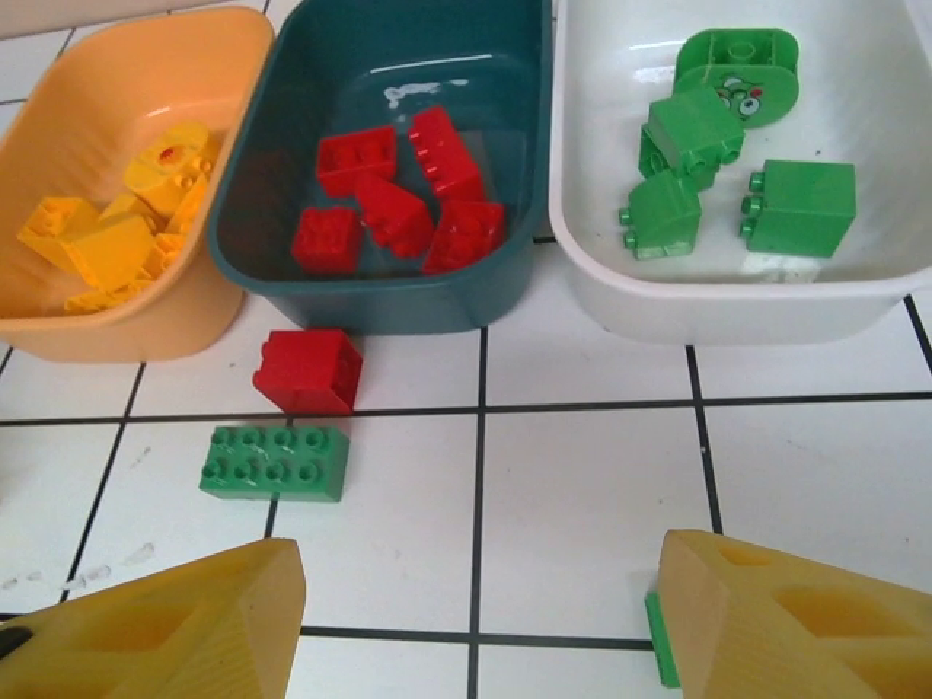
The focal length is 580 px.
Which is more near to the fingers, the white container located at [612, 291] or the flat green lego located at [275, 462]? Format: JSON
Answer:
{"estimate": "white container"}
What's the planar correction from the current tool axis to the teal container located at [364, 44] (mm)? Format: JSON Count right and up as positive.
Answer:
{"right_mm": -72, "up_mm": 89}
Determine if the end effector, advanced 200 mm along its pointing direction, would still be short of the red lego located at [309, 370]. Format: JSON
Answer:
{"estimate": false}
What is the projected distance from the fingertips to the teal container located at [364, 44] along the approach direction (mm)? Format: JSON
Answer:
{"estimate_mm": 373}
